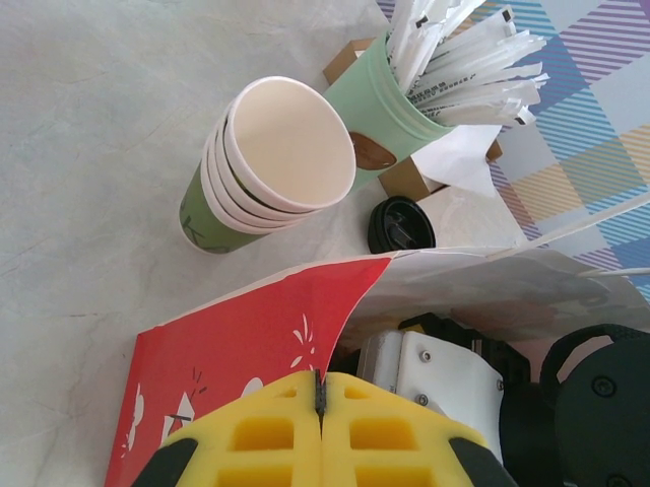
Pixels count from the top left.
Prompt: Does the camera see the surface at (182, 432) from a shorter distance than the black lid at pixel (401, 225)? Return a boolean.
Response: true

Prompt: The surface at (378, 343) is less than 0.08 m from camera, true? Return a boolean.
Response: false

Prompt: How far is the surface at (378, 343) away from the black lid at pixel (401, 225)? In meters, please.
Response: approximately 0.292 m

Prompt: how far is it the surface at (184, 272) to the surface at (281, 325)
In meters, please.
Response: approximately 0.230 m

